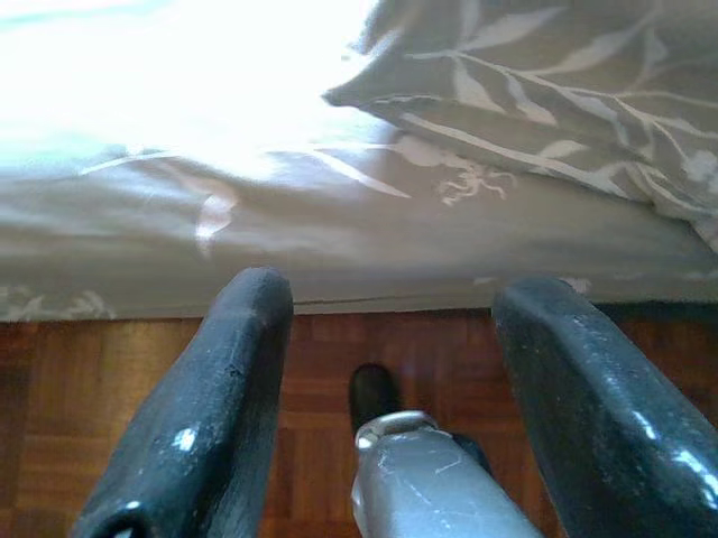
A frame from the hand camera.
distance camera to the surface at x=338, y=389 (cm): 69.0
the surface at x=268, y=300 depth from viewpoint (cm): 8.4
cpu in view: false
depth reading for the wood floor near x=67, y=447 (cm): 68.7
